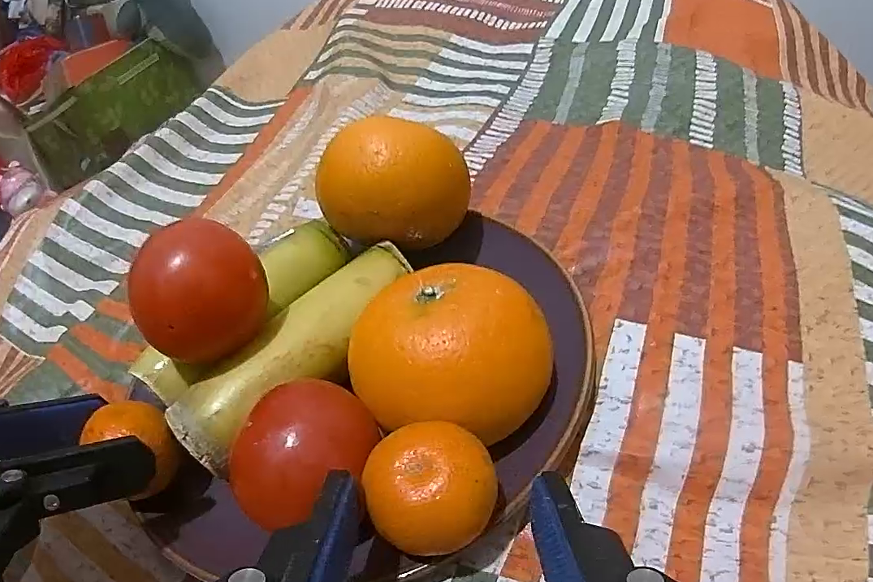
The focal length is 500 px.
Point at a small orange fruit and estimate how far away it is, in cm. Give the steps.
Pixel: (430, 477)
Opposite edges: (413, 423), (448, 553)
Size in pixels = sqrt((448 - 413)^2 + (553 - 423)^2) = 135 px
Actual size: about 3.4 cm
Depth = focal length * actual size / size in pixels = 500 * 3.4 / 135 = 12.6 cm
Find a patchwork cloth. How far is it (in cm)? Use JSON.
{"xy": [814, 418], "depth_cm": 14.0}
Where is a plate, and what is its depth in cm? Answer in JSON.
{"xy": [196, 521], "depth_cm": 15.5}
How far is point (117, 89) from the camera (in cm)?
105.9
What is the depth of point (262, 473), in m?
0.127
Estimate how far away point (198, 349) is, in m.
0.151
